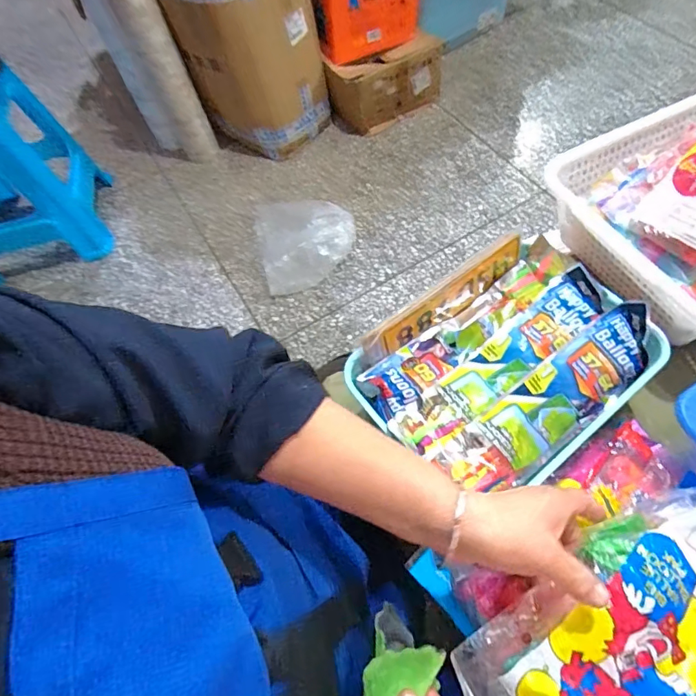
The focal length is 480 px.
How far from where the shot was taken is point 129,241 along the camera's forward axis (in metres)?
1.53

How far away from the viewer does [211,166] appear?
1663 millimetres

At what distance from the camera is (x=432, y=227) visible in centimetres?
140.1

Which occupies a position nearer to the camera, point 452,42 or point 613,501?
point 613,501

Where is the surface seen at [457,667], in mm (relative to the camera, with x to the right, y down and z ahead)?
(78, 225, 334)

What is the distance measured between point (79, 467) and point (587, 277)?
0.48 meters

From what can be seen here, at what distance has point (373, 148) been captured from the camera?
5.336 feet

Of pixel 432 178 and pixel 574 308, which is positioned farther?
pixel 432 178

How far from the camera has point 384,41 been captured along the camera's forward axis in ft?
5.48

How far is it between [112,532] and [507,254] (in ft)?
1.52

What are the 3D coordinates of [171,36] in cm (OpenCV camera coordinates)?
(-51.1, -91.5, 144.5)

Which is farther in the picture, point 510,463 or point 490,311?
point 490,311

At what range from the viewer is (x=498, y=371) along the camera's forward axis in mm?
482

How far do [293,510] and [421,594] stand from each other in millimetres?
253

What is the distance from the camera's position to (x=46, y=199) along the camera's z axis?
1.39 meters

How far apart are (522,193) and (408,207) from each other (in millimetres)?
354

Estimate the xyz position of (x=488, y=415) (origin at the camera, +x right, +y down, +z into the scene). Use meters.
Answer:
(0.140, 0.066, 0.461)

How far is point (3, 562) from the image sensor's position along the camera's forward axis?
180mm

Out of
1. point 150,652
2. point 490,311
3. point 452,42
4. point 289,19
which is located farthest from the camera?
point 452,42

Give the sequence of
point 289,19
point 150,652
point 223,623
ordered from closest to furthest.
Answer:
1. point 150,652
2. point 223,623
3. point 289,19

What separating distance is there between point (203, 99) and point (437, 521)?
174.3 cm

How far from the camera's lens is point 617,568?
0.35 m

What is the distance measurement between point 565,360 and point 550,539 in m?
0.21
